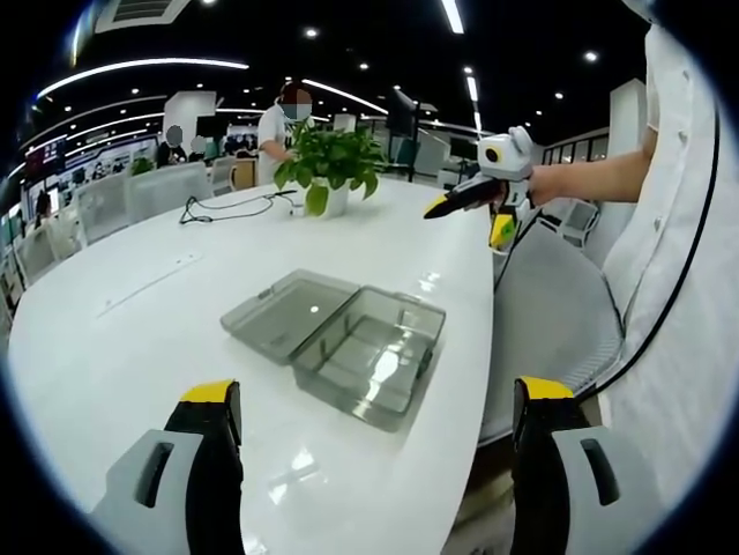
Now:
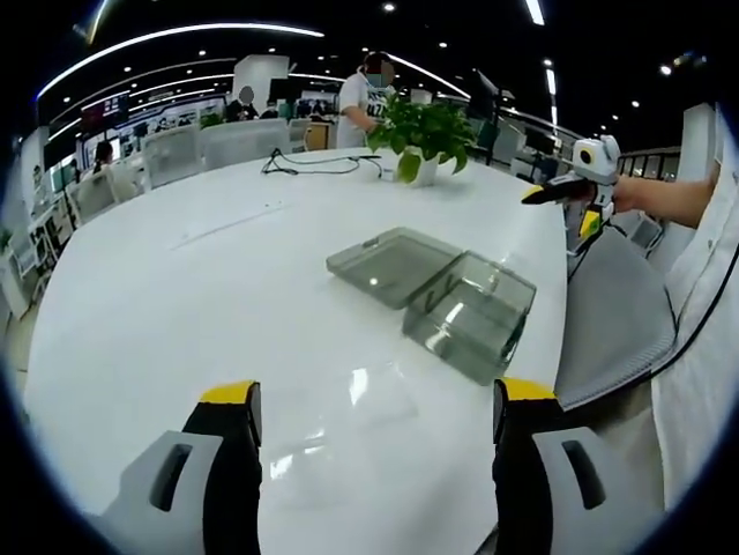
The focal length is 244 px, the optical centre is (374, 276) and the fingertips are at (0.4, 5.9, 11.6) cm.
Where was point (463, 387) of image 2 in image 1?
[369, 439]
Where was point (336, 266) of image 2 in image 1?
[229, 325]
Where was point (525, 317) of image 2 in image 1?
[433, 349]
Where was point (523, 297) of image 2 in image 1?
[432, 326]
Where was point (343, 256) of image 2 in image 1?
[237, 312]
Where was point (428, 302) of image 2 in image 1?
[324, 350]
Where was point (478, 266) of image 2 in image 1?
[379, 300]
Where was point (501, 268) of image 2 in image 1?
[405, 298]
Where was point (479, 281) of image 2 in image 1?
[384, 315]
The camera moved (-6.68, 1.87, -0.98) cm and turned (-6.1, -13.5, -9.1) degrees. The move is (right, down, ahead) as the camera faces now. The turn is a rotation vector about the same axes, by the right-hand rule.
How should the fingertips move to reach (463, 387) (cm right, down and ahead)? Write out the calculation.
In image 1: (369, 439)
Lens distortion: too large to triangulate
Depth by eye ≈ 20.4 cm
Right of the camera ≈ 8.5 cm
Down from the camera ≈ 10.6 cm
From the fingertips = (right, down, depth) - fingertips = (8.5, 10.6, 20.4) - (0.4, 5.9, 11.6) = (8.1, 4.7, 8.8) cm
Would closing now pinch that exact spot? no
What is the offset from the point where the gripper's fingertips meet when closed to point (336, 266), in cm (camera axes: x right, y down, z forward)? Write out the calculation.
In image 1: (229, 325)
Lens distortion: too large to triangulate
Depth by eye ≈ 28.7 cm
Right of the camera = (x - centre x) * depth / focal length = (336 - 374) * 28.7 / 244 = -4.5 cm
Down from the camera = (y - centre y) * depth / focal length = (266 - 276) * 28.7 / 244 = -1.2 cm
From the fingertips = (right, down, depth) - fingertips = (-4.5, -1.2, 28.7) - (0.4, 5.9, 11.6) = (-4.9, -7.1, 17.1) cm
Would closing now pinch that exact spot? no
